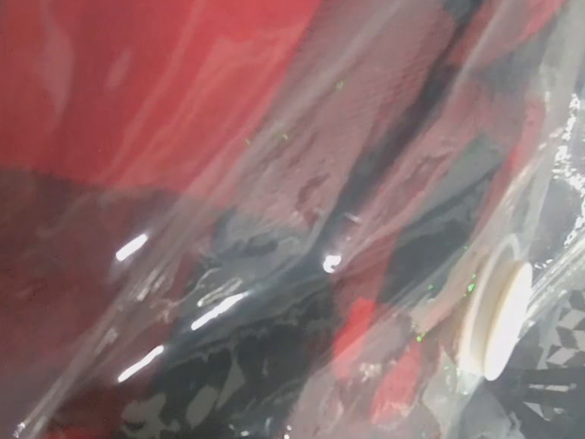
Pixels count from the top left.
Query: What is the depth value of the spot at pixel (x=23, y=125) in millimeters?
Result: 61
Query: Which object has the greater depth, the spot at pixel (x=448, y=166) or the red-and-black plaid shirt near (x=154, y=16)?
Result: spot at pixel (x=448, y=166)
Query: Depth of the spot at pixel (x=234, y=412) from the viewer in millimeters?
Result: 105
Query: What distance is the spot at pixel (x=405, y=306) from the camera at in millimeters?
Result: 145
